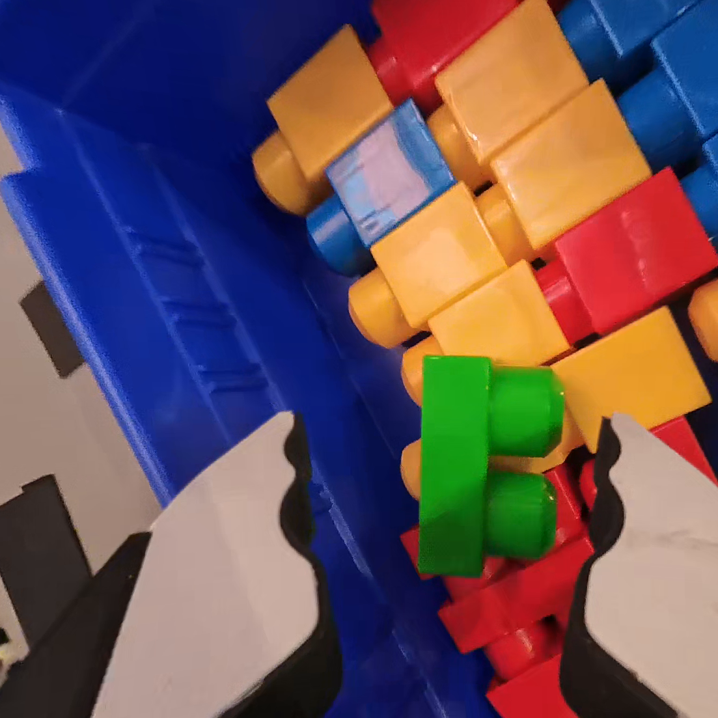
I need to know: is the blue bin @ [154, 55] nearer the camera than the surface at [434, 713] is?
No.
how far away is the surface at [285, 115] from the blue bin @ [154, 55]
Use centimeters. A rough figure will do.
About 4 cm.
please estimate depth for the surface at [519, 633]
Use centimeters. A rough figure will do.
About 16 cm.
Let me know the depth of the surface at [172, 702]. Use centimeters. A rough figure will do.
About 6 cm.
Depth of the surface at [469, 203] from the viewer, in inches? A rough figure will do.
About 7 in.
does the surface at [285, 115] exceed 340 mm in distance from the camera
No.
